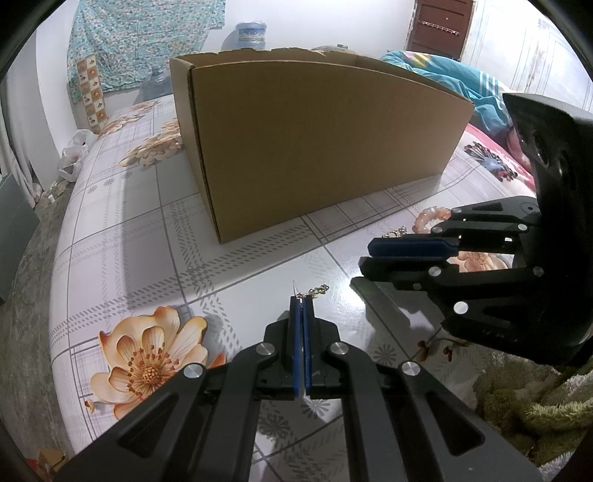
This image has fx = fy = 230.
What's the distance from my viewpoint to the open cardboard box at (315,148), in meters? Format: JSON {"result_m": 0.128}
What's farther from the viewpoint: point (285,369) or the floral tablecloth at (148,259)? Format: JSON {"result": "floral tablecloth at (148,259)"}
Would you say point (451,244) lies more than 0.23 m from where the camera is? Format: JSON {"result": false}
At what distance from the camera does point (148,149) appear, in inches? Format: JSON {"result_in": 9.1}
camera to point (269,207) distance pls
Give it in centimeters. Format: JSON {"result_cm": 15.1}
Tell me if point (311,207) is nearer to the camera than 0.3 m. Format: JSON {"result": true}
